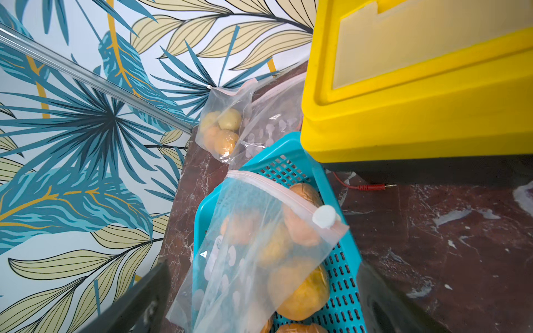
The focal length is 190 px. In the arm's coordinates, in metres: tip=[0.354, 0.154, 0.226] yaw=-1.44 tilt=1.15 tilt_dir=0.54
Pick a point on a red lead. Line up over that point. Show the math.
Red lead: pixel (372, 187)
Where the gripper would land: (375, 278)
Offset right in the image: about 0.026 m
Offset up in the image: about 0.104 m
Image right, in the arm's axes = (cos(yaw), sin(yaw)) = (cos(-1.44), sin(-1.44)) = (0.130, -0.991)
Image up, in the arm's axes = (-sin(yaw), cos(yaw)) = (0.991, 0.130)
Move = offset right * image right + offset up * image up = 0.026 * (0.130, -0.991) + 0.104 * (0.991, 0.130) = (0.106, -0.012) m
Target = tip + move = (0.354, 0.154) + (0.106, -0.012) = (0.460, 0.142) m
Length of the move = sqrt(0.106^2 + (-0.012)^2) = 0.107 m
Lined up already (within 0.02 m)? 0.107 >= 0.02, so no
